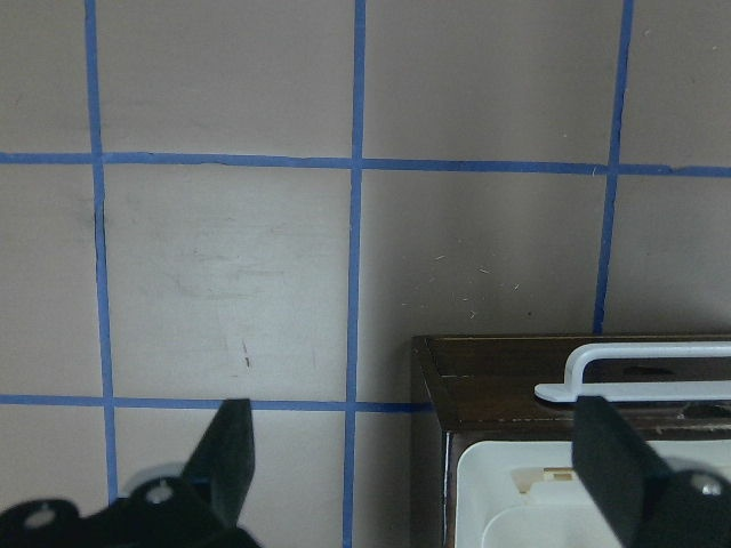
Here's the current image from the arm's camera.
[request] Tell me the distance from the camera to the surface at x=130, y=469. A rough figure will do.
[reply] 0.54 m
[request] Need to know the nearer one: the surface at x=23, y=516 or the surface at x=233, y=438.
[reply] the surface at x=23, y=516
[request] I need the actual distance from the surface at x=233, y=438 to the surface at x=130, y=469, not the on-screen one. A rough figure will do.
[reply] 0.49 m
[request] Distance between the surface at x=372, y=451 and the surface at x=312, y=292 please
A rough figure will do.
[reply] 0.17 m
[request] Would you say the surface at x=372, y=451 sits under 0.8 m away from the camera? Answer yes or no.
[reply] yes
[request] How far back from the lens is the surface at x=619, y=399? A rough figure will do.
[reply] 0.35 m
[request] Along the viewing direction, how far away is the surface at x=22, y=277? A rough figure will do.
[reply] 0.51 m
